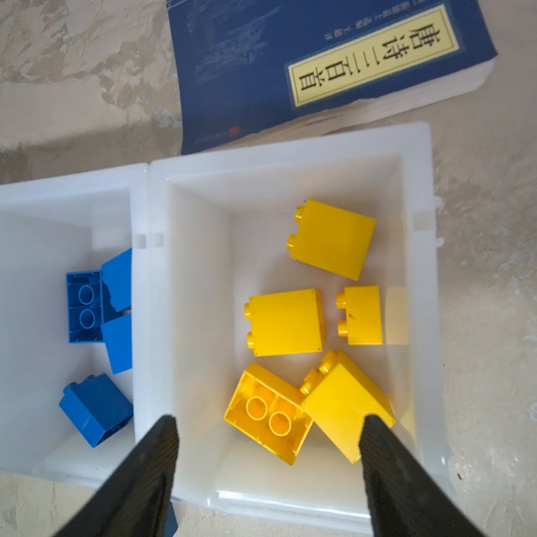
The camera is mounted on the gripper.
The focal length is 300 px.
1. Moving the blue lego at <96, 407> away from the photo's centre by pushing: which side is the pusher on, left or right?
right
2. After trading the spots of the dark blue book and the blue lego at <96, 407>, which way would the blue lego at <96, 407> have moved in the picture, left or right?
right
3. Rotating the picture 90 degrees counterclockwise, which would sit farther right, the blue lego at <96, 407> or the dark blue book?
the blue lego
